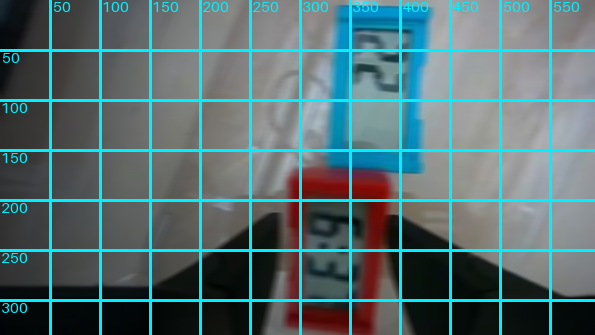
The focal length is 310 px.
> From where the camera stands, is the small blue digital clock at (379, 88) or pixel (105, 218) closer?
the small blue digital clock at (379, 88)
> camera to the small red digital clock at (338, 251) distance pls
0.112 m
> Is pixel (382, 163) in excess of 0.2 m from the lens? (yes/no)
no
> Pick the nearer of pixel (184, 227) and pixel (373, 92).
pixel (373, 92)
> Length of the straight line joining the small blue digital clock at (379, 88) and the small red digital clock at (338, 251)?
0.064 m
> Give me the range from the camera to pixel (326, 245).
0.113 m
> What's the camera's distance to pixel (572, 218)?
0.123 m
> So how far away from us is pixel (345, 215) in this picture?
0.110 m
